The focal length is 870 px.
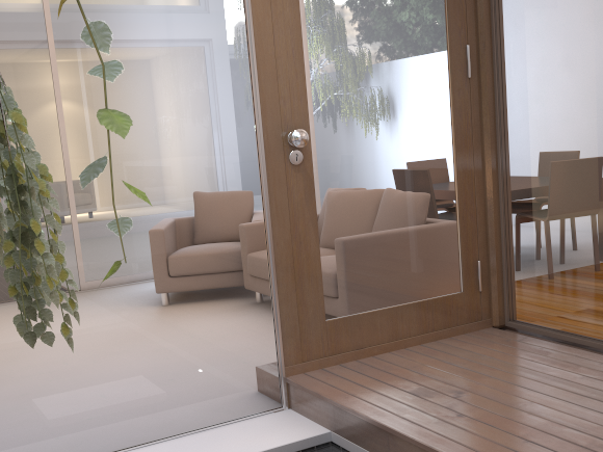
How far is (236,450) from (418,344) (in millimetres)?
1042

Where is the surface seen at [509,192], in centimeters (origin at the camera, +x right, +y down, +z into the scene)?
(96, -16, 398)

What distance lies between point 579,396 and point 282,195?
4.73 ft

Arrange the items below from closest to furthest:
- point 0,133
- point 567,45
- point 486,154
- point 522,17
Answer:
1. point 0,133
2. point 567,45
3. point 522,17
4. point 486,154

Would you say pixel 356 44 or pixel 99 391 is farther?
pixel 356 44

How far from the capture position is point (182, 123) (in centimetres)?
344

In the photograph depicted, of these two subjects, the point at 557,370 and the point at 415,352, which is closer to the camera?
the point at 557,370

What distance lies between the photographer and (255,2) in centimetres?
352

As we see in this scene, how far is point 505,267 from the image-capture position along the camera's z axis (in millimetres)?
4061

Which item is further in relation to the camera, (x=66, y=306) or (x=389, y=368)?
(x=389, y=368)

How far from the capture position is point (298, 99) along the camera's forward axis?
3624mm

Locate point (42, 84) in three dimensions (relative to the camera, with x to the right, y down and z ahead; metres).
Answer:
(-0.87, -0.48, 3.24)

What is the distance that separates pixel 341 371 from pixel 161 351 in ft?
2.38

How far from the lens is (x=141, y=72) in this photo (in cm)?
337

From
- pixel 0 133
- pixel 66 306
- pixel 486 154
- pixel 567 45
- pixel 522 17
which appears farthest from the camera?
pixel 486 154

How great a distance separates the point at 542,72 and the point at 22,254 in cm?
288

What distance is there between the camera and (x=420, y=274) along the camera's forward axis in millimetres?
3933

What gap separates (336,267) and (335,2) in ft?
3.59

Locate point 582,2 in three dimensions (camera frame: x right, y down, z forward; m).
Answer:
(1.11, -0.90, 3.42)

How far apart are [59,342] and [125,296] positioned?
0.88ft

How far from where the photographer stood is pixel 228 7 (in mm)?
3489

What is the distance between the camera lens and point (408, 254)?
390 centimetres

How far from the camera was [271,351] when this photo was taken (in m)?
3.65
